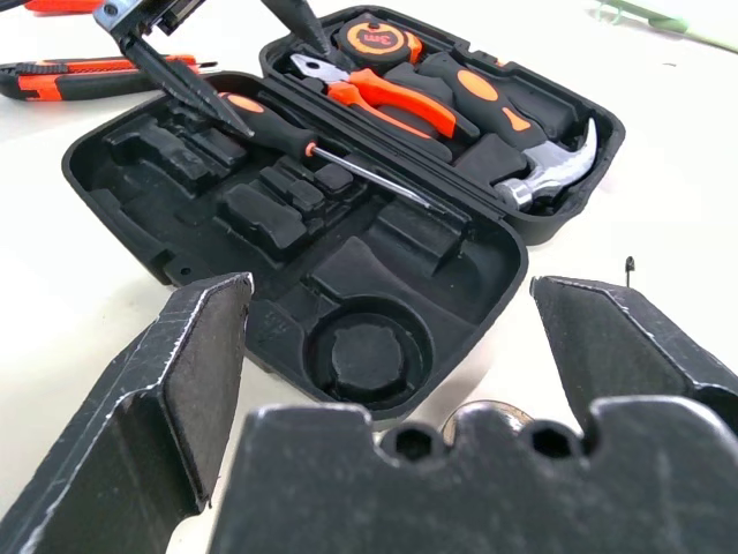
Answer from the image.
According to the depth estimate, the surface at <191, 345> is 6.7 centimetres from the camera.
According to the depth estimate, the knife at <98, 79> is 31.7 centimetres from the camera.
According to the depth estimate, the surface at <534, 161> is 28.2 centimetres from the camera.
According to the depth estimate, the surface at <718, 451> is 4.5 centimetres from the camera.
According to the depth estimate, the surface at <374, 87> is 31.3 centimetres from the camera.
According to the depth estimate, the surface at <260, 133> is 28.4 centimetres from the camera.
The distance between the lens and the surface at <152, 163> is 27.6 centimetres.
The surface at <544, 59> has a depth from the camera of 37.6 centimetres.
